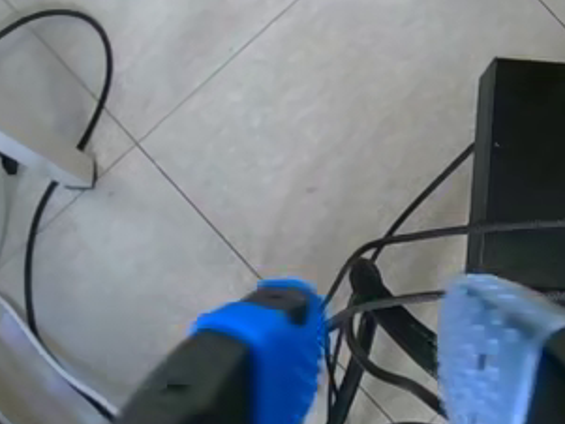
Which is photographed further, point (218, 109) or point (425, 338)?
point (218, 109)

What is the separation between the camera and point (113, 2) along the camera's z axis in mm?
863

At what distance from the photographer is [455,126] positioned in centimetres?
82.7

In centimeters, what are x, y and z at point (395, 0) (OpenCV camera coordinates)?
(12.7, -23.6, 84.7)

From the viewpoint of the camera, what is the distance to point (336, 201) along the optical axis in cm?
82.4

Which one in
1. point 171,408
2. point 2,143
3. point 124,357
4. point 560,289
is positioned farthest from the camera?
point 124,357

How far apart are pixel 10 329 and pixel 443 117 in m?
0.533

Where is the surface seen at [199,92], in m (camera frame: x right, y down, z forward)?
(-0.091, -0.131, 0.846)

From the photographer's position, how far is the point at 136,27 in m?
0.859

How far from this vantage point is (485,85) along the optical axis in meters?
0.345

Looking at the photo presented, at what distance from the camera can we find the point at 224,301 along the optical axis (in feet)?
2.677

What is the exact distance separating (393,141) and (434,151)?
0.047 meters

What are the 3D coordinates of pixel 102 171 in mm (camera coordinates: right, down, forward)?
(-199, -43, 840)

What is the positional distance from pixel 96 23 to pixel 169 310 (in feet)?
1.094

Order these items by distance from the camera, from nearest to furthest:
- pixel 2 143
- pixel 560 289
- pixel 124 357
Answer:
pixel 560 289
pixel 2 143
pixel 124 357

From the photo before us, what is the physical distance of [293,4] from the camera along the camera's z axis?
33.57 inches

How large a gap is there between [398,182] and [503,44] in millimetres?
197

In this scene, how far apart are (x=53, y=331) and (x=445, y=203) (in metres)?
0.456

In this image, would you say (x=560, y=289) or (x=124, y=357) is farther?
(x=124, y=357)

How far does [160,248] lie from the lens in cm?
82.6

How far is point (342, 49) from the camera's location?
844mm

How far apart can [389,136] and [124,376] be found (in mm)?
395

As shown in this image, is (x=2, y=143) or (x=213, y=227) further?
(x=213, y=227)
